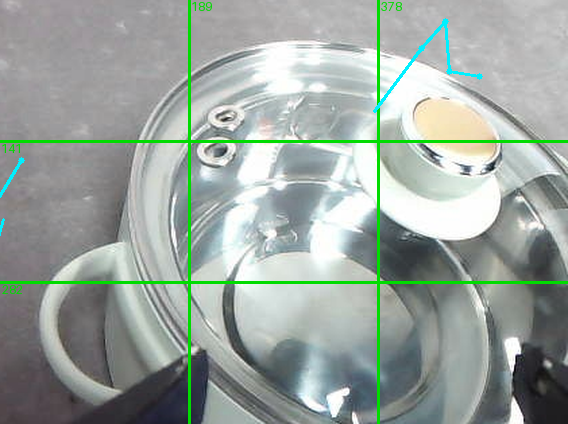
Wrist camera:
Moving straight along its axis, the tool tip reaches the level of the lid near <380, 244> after 27.1 centimeters.
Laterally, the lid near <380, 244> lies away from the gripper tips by 1.2 centimeters right.
